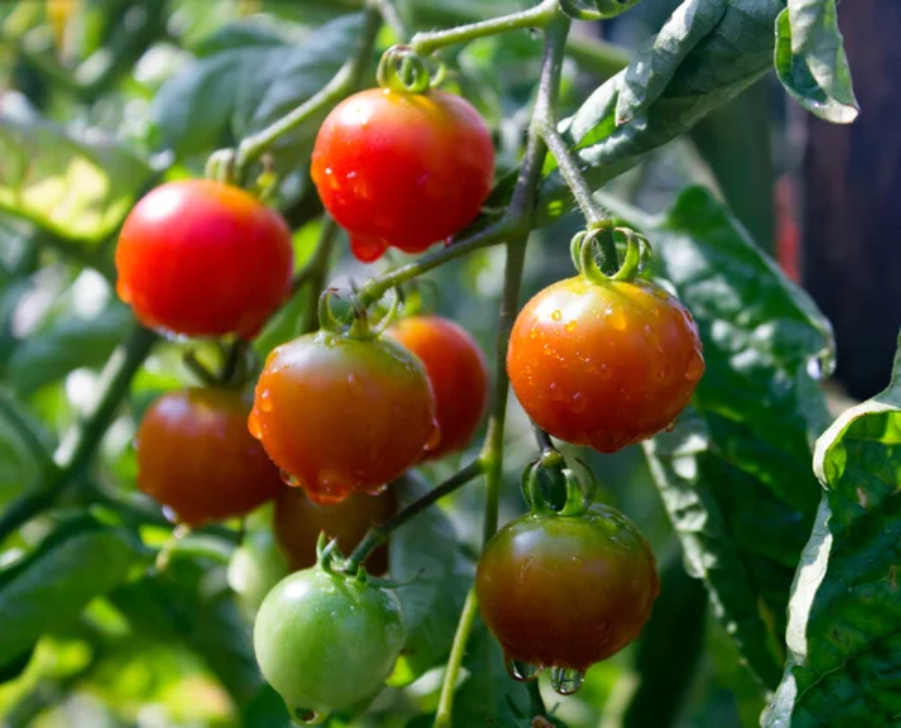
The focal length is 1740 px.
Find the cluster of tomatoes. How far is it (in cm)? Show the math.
Pixel: (400, 404)
Edges: (219, 183), (602, 656)
Apparent size = sqrt((602 - 219)^2 + (656 - 183)^2) = 609 px
Actual size ≈ 9.6 cm
Depth = focal length * actual size / apparent size = 1740 * 9.6 / 609 = 27.4 cm
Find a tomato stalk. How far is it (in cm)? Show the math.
Pixel: (316, 101)
Edges: (236, 173), (380, 27)
Apparent size = sqrt((380 - 236)^2 + (173 - 27)^2) = 205 px
Actual size ≈ 4.0 cm
Depth = focal length * actual size / apparent size = 1740 * 4.0 / 205 = 34.0 cm
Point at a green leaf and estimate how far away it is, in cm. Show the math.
Pixel: (739, 422)
Edges: (708, 192), (766, 683)
Apparent size = sqrt((766 - 708)^2 + (683 - 192)^2) = 494 px
Actual size ≈ 9.5 cm
Depth = focal length * actual size / apparent size = 1740 * 9.5 / 494 = 33.5 cm
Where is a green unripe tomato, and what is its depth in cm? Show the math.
Pixel: (326, 641)
Edges: (272, 686), (386, 590)
Apparent size = sqrt((386 - 272)^2 + (686 - 590)^2) = 149 px
Actual size ≈ 2.3 cm
Depth = focal length * actual size / apparent size = 1740 * 2.3 / 149 = 26.9 cm
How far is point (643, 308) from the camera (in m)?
0.256
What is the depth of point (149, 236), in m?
0.321
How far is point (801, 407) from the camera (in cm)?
33.6
